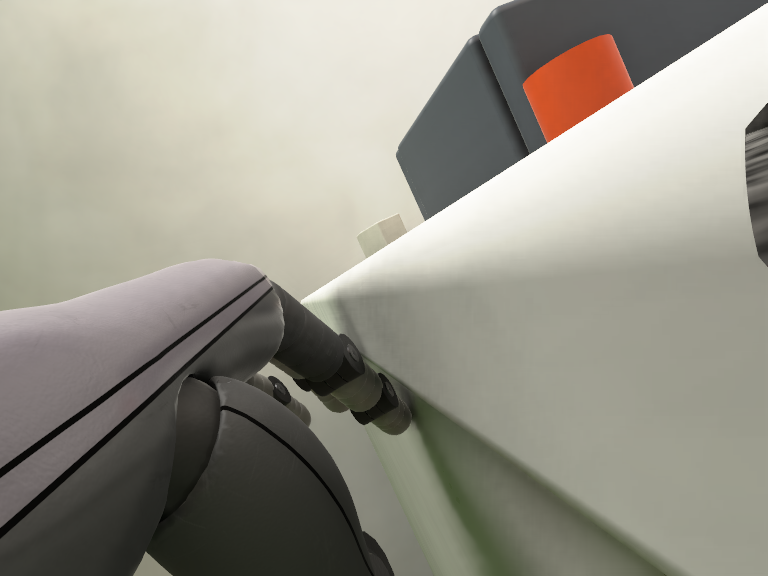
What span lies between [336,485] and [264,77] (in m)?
1.139

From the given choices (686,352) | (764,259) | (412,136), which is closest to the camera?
(686,352)

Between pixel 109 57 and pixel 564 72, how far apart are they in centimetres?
118.0

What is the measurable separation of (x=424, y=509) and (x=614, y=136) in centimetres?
38.3

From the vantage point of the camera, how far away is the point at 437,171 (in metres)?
0.214

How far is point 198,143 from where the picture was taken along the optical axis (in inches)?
40.99

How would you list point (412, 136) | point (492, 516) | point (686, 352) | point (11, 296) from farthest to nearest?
1. point (11, 296)
2. point (412, 136)
3. point (492, 516)
4. point (686, 352)

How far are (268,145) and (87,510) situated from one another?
1.097 m

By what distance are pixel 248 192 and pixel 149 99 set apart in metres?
0.280

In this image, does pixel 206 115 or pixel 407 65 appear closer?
pixel 206 115

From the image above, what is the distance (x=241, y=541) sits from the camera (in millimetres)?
70

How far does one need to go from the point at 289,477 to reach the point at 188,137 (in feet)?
3.619

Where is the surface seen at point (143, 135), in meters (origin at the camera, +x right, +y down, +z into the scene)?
(-0.509, -0.323, 1.021)

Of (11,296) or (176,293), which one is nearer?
(176,293)

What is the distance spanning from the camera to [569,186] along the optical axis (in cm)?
2.6

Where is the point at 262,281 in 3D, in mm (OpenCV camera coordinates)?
(-30, -2, 120)

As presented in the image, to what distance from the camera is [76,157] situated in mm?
995

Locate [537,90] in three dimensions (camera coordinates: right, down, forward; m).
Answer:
(0.037, -0.047, 0.115)

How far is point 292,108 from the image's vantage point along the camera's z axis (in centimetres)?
108.2

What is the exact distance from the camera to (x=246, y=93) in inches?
41.89

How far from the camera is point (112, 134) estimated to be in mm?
1010

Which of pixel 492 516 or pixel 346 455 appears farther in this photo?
pixel 346 455

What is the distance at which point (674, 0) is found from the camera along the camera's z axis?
0.478 feet
